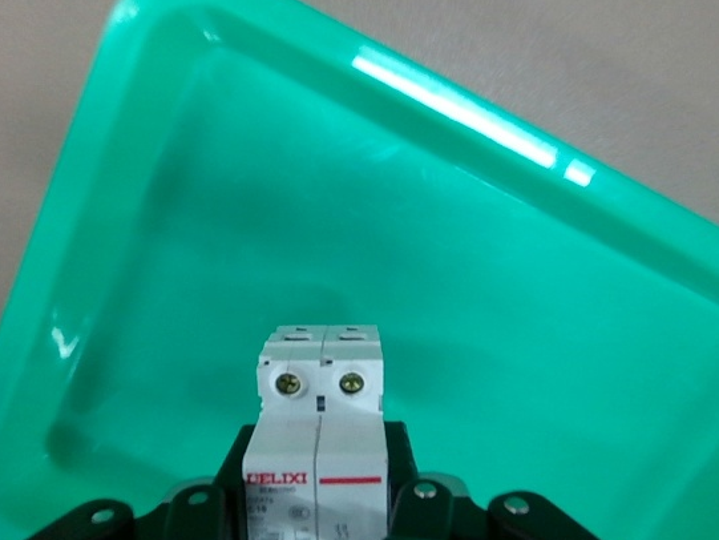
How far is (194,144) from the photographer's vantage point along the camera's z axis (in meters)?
0.21

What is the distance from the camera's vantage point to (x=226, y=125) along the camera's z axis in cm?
21.1

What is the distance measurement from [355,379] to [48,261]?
13.5 cm

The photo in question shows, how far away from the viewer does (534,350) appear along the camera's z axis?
0.756 ft

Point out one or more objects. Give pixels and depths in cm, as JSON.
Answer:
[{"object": "circuit breaker", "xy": [322, 432], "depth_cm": 14.2}, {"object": "green tray", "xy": [525, 341], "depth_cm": 22.9}]

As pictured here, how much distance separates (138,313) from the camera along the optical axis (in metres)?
0.23

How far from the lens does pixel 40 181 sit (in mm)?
220

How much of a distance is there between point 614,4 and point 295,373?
0.18m

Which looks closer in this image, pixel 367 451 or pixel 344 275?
pixel 367 451

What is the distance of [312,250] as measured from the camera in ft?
0.73

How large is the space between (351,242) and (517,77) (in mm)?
95

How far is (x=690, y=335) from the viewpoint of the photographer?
0.23m

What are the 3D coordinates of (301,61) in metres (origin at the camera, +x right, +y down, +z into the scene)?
(-0.022, -0.077, 0.190)

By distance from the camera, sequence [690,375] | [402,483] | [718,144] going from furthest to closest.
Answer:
1. [690,375]
2. [718,144]
3. [402,483]

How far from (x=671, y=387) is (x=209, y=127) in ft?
0.77

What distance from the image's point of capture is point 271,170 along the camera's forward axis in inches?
8.45

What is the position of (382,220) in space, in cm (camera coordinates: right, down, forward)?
(1.0, -2.1, 21.8)

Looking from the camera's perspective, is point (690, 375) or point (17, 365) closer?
point (17, 365)
